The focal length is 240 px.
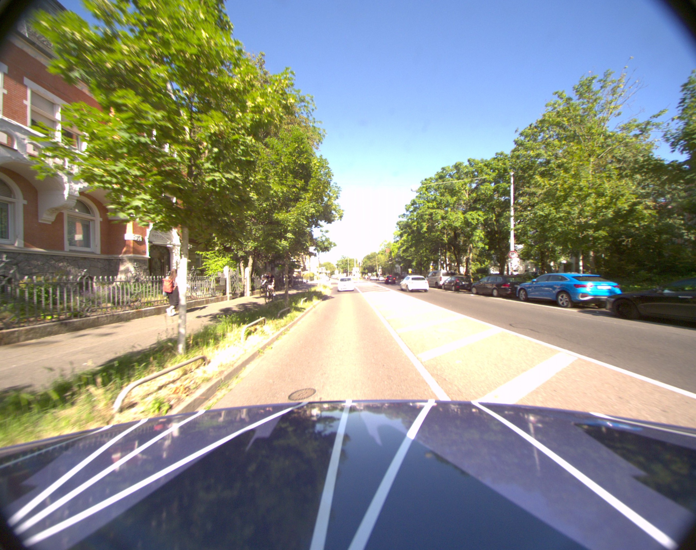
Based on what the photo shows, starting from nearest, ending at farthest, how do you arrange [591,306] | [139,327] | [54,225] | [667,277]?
[139,327] < [591,306] < [54,225] < [667,277]

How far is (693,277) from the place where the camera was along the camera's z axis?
1313 centimetres

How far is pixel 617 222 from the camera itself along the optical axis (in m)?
10.9

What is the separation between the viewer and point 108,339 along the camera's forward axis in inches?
237

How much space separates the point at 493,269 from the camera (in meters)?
61.4

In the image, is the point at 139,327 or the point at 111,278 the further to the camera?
the point at 111,278

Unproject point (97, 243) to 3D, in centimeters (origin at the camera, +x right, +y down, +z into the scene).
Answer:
(-1284, -173, 1247)

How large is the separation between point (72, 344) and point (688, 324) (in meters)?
15.3

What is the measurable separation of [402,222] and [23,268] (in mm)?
32338

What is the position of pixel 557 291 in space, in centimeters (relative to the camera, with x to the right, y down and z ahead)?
(944, 63, 1106)

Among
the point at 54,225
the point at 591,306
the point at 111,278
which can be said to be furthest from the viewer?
the point at 111,278

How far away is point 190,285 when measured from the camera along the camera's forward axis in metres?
10.8

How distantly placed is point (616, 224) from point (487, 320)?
831 centimetres

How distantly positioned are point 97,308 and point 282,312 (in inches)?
241

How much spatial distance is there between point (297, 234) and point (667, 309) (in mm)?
11646

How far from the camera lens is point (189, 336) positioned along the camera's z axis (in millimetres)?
6577

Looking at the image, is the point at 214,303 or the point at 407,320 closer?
the point at 407,320

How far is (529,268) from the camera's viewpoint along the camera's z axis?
61505mm

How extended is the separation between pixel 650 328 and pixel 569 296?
2.75m

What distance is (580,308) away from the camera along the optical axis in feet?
33.4

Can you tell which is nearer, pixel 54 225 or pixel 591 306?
pixel 591 306

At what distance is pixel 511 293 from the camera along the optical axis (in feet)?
48.9

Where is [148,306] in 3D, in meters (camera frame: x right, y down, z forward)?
(-6.96, 0.98, 8.46)
